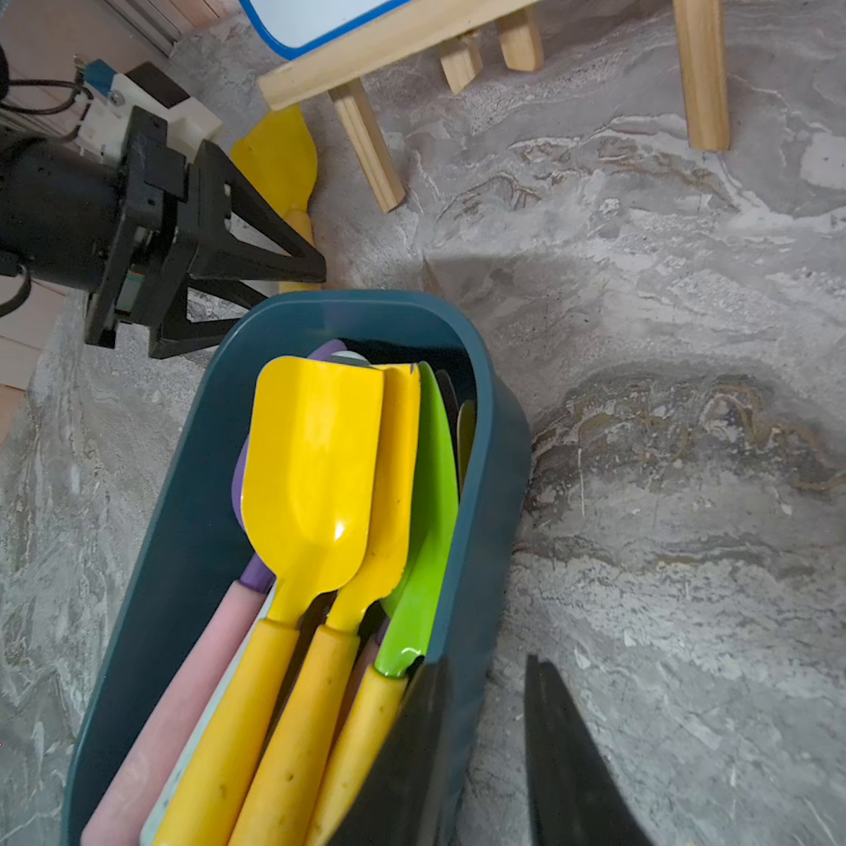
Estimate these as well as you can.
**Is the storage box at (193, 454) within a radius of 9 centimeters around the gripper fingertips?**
No.

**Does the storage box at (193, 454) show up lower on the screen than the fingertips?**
No.

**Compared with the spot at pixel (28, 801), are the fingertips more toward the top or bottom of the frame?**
Top.

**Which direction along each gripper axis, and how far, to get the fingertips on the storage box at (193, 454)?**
Left by 14.4 centimeters, down by 2.9 centimeters, forward by 13.3 centimeters.

